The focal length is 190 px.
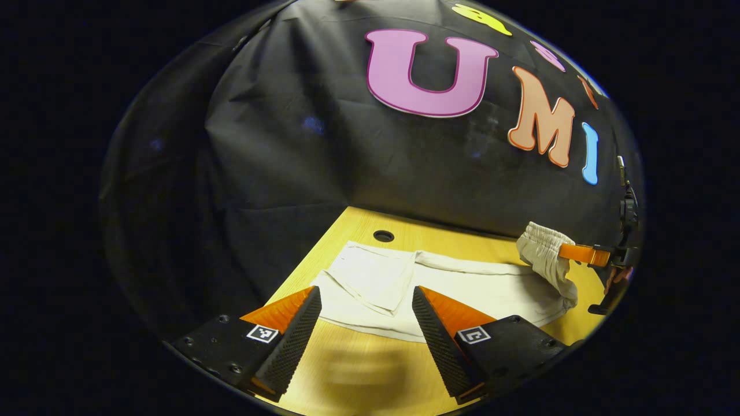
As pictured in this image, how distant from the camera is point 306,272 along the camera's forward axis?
32.0 cm

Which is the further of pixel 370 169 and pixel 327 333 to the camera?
pixel 370 169

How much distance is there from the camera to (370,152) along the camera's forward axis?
0.453 m

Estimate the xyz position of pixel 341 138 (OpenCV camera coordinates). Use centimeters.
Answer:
(-7.5, -21.8, 44.1)

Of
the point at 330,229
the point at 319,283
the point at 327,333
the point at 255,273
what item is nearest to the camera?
the point at 327,333

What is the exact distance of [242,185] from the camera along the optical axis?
440 mm

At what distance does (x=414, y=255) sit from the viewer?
36.6cm

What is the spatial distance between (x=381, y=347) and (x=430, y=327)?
170mm

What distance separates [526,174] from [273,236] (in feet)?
2.646

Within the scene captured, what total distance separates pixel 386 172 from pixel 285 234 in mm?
382

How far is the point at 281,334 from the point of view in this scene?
6.9cm

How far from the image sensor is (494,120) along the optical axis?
32.7cm

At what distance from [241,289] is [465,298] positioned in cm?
73.3

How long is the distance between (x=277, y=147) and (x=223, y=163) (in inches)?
7.05

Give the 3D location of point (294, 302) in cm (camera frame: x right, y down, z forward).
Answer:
(-5.4, 7.3, 11.0)

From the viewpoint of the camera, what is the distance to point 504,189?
420 mm

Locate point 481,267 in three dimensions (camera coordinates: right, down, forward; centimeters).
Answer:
(25.4, 14.3, 35.0)

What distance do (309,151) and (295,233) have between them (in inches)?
11.45

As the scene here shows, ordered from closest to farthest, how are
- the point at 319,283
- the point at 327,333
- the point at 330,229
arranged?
the point at 327,333 < the point at 319,283 < the point at 330,229

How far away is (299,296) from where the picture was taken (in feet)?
0.402

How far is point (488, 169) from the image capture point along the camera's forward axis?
15.91 inches

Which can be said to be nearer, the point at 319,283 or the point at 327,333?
the point at 327,333
